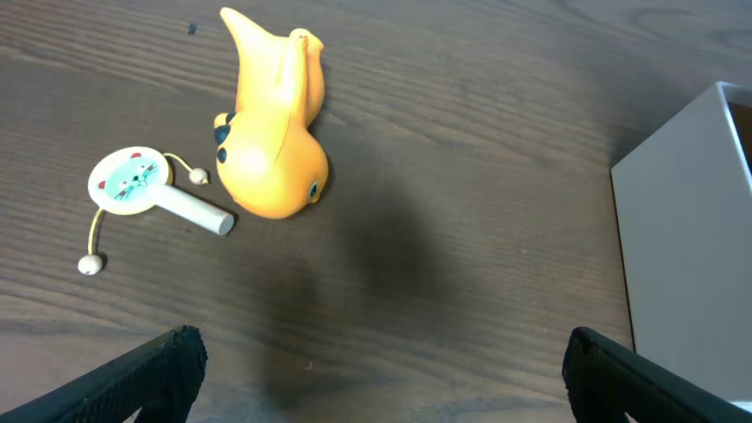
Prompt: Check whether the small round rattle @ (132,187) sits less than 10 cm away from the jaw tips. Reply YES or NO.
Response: NO

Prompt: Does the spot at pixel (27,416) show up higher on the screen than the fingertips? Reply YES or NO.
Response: NO

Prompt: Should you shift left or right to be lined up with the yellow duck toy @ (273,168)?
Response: Left!

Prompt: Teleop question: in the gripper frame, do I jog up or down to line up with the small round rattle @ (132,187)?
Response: Down

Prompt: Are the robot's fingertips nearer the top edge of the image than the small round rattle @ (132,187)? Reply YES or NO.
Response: NO

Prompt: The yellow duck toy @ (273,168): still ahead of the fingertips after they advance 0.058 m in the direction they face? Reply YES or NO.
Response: YES

